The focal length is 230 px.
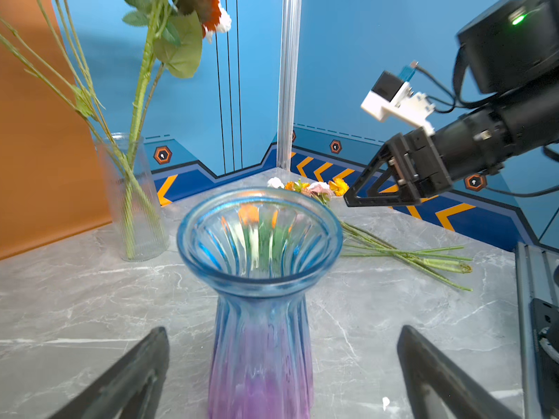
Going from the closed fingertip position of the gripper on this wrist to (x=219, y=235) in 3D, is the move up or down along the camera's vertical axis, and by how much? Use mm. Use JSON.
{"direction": "up", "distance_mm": 32}

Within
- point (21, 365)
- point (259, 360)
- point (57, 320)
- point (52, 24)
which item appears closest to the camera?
point (259, 360)

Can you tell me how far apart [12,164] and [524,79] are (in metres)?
0.71

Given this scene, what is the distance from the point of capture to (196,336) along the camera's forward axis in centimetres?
32.1

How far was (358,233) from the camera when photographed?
0.53 m

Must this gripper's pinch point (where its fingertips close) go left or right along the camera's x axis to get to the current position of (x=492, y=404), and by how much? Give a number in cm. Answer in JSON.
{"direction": "right", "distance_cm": 5.2}

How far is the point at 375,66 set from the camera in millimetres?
642

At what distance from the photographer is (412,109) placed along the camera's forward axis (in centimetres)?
26.5

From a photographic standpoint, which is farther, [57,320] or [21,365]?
[57,320]

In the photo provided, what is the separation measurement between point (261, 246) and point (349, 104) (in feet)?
2.21

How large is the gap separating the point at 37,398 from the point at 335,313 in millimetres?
360

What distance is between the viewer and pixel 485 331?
34.5cm

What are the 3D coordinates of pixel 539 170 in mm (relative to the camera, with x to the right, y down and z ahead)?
(558, -78, 491)

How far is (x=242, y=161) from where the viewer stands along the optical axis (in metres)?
0.82

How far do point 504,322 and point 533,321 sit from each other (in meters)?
0.05

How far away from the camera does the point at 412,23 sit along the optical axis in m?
0.56

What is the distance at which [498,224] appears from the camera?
22.20 inches

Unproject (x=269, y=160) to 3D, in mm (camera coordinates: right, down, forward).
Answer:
(-41, -178, 918)

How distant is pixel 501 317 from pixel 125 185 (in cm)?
63.5

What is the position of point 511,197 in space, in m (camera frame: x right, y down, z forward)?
(0.539, -0.025, 0.534)

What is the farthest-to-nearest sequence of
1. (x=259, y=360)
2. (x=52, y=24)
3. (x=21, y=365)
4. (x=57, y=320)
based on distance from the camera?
(x=52, y=24) > (x=57, y=320) > (x=21, y=365) > (x=259, y=360)

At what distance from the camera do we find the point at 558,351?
0.30 m

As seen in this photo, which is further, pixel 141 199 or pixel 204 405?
pixel 141 199

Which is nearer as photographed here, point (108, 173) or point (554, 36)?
point (554, 36)

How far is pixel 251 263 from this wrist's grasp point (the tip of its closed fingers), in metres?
0.09

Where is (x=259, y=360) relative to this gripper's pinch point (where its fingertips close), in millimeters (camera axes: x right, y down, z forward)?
(-15, 47, 68)

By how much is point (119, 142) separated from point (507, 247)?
2.796 feet
